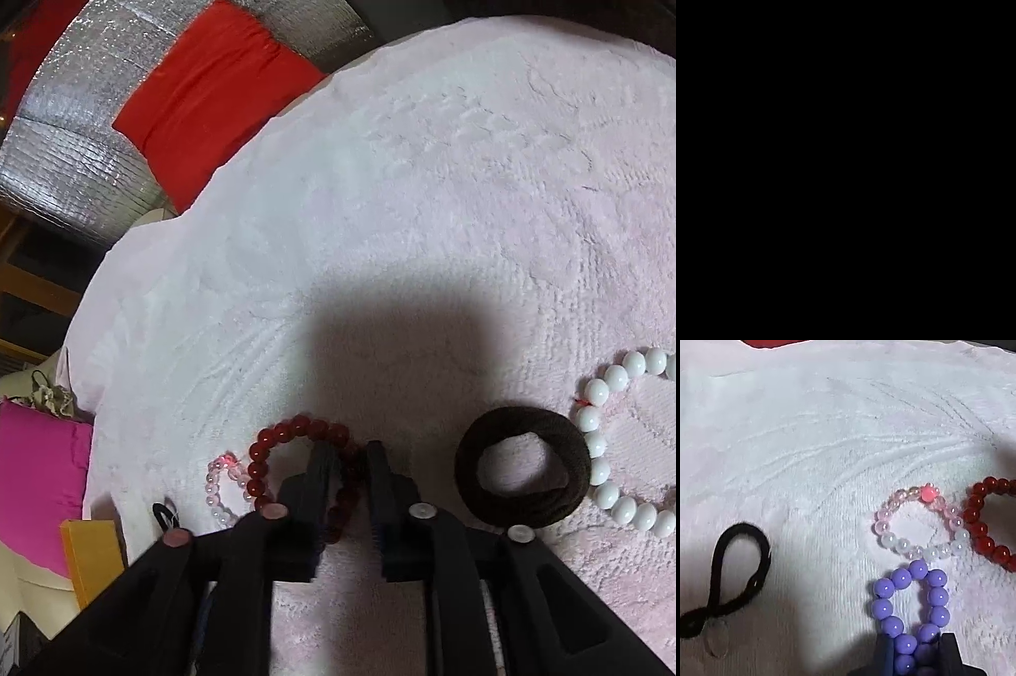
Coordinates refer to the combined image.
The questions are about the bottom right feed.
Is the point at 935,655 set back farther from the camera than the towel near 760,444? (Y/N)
N

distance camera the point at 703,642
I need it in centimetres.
12.8 cm or so.

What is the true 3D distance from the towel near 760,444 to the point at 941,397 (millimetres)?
Around 172 mm.

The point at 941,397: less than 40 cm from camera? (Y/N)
Y

